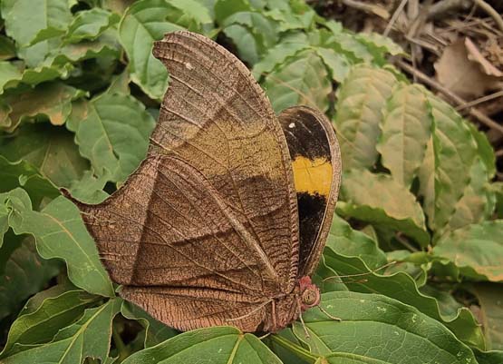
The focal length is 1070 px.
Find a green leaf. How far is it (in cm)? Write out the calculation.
Position in the image: (402, 293)
Opposite edges: (324, 253), (482, 335)
Span in pixels = sqrt((482 - 324)**2 + (335 - 253)**2) = 178 px
Actual span ~ 2.9 cm
Distance = focal length * actual span / span in pixels = 1070 * 2.9 / 178 = 17.4 cm
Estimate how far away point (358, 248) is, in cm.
19.1
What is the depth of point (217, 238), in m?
0.16
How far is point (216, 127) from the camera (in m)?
0.16
